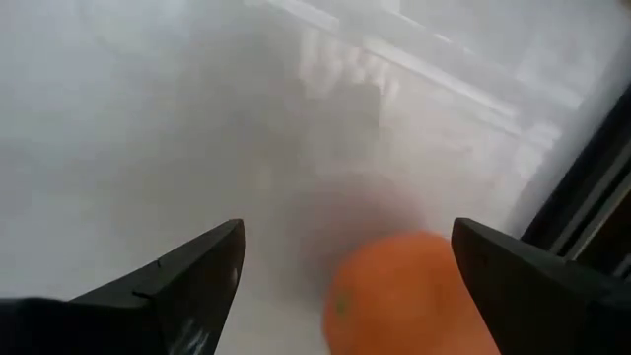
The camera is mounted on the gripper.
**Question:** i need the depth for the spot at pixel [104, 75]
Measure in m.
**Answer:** It's about 0.117 meters away.

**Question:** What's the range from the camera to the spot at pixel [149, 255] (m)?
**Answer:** About 0.146 meters.

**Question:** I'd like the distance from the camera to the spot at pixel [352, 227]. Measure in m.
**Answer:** Around 0.158 meters.

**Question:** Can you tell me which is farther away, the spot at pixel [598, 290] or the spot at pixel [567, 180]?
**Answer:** The spot at pixel [567, 180], it's more distant.

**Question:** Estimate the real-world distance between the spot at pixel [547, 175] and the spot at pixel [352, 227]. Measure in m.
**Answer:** The distance is about 0.106 meters.

